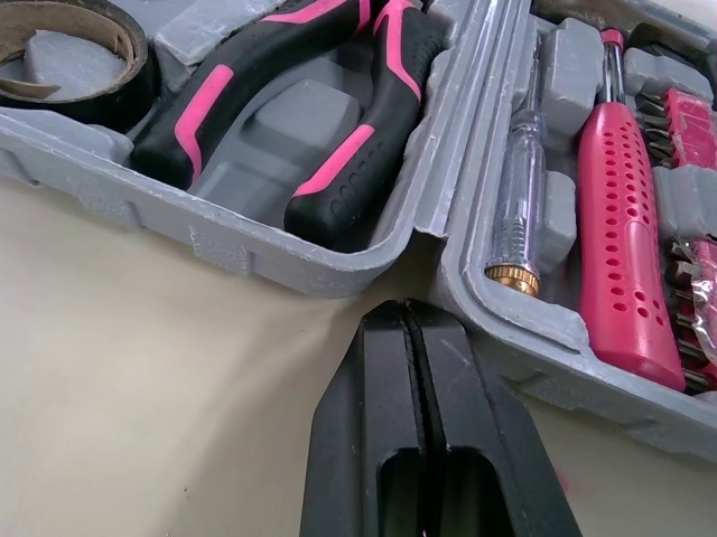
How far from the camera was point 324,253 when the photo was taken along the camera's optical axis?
81 mm

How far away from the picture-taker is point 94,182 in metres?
0.080

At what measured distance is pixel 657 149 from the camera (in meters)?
0.139

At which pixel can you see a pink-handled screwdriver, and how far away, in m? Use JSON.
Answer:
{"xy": [622, 224], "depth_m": 0.109}

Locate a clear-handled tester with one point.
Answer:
(521, 189)

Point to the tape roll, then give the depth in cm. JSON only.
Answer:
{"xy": [127, 96], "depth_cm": 9.6}

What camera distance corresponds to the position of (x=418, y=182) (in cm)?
9.4

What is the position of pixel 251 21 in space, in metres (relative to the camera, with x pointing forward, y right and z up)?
(0.117, -0.030, 0.067)

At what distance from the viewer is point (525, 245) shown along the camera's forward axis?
10.0cm

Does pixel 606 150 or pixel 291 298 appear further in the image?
pixel 606 150

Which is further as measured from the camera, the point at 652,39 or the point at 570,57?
the point at 652,39

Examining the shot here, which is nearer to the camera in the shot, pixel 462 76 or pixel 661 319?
pixel 661 319

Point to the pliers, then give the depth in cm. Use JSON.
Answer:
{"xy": [336, 162], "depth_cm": 9.2}

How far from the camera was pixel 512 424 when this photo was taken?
0.204 ft

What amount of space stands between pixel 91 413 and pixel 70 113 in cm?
6.0

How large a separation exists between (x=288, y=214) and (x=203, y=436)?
4.5cm

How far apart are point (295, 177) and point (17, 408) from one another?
0.239ft

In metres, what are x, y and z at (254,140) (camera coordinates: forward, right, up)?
(0.111, -0.027, 0.034)

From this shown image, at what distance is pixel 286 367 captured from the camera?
0.088 metres

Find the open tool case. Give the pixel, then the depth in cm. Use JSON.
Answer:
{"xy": [224, 237], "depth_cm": 8.2}

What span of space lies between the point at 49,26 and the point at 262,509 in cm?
11.7

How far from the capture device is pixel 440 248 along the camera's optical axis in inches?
3.60
